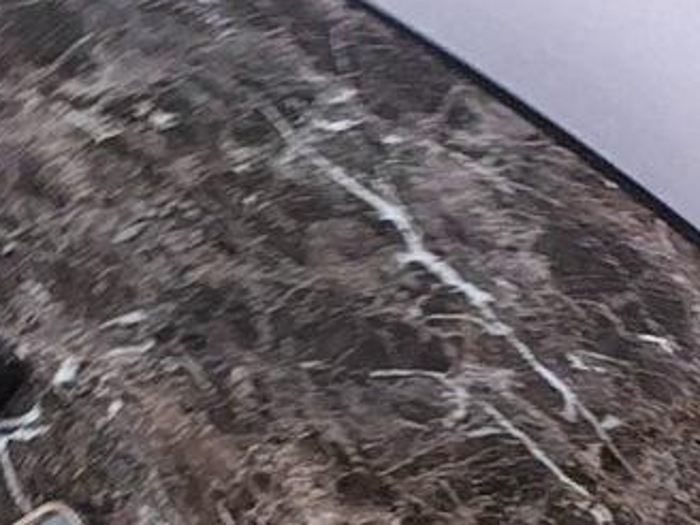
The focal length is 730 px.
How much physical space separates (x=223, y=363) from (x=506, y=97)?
0.285 meters

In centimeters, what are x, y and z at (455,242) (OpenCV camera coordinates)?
(6.4, -1.2, 44.3)

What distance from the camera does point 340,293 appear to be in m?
0.406

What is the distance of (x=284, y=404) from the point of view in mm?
369

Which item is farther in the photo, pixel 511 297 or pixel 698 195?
pixel 698 195

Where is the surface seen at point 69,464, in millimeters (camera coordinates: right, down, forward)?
(-132, 99, 324)

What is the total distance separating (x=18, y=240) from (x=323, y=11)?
269mm

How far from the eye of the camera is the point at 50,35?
0.429 m

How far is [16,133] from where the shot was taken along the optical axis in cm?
39.2

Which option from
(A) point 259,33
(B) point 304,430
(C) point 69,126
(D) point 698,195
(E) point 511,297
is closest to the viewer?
(B) point 304,430

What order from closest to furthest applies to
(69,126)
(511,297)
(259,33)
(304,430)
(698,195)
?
1. (304,430)
2. (69,126)
3. (511,297)
4. (259,33)
5. (698,195)

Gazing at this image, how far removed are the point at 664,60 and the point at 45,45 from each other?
406mm

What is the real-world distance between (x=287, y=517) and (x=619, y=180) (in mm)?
333

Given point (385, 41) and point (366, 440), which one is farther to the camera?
point (385, 41)

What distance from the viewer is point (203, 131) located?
0.428 metres

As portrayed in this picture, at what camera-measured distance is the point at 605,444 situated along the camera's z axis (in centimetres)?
41.1

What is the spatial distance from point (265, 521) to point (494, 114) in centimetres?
31.2

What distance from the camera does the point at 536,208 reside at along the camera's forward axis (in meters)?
0.473

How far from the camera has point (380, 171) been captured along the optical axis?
450 millimetres

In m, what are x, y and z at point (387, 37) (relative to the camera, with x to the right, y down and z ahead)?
(0.029, -0.159, 0.505)

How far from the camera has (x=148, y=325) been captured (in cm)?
36.6

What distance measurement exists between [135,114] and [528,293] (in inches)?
10.32

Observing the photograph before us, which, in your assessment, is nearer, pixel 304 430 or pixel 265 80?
pixel 304 430
